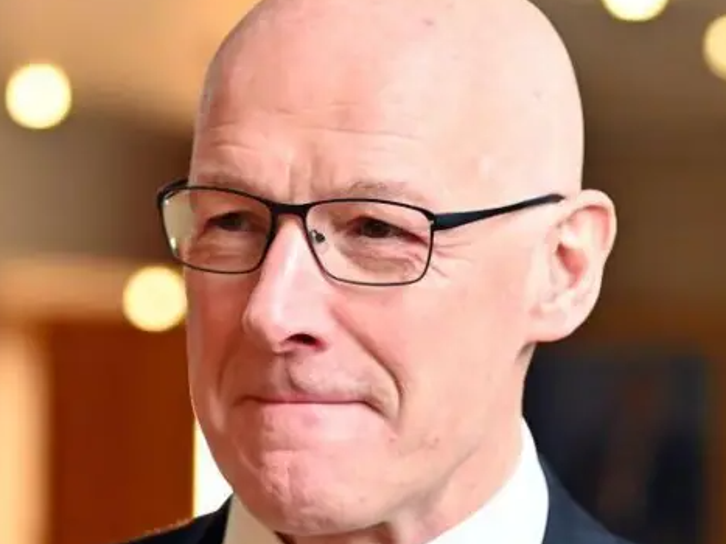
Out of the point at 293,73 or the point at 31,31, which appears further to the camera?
the point at 31,31

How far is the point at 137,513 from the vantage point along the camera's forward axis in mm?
4176

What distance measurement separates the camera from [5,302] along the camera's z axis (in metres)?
4.17

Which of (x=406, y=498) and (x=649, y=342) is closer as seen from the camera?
(x=406, y=498)

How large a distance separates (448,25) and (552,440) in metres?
2.59

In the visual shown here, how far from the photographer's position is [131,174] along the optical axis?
4139mm

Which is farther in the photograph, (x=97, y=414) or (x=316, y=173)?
(x=97, y=414)

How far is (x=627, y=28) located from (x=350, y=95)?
2.33 meters

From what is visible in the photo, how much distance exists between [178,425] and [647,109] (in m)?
0.71

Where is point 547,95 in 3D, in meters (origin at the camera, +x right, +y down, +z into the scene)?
(0.10, -0.10, 1.83)

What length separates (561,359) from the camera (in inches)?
172

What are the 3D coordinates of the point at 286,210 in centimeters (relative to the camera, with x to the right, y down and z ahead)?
(-4, -3, 171)

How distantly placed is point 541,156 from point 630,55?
7.60 ft

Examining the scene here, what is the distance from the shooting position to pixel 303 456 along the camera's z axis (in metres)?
1.72

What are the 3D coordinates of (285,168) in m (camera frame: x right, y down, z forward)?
(-0.04, -0.05, 1.71)

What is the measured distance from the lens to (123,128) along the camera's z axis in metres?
4.13

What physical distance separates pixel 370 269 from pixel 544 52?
198mm

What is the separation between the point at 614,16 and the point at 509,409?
2.05 metres

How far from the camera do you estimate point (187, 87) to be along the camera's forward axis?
4.07 metres

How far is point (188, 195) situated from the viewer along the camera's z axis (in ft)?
5.99

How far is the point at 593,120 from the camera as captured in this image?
4.23 m
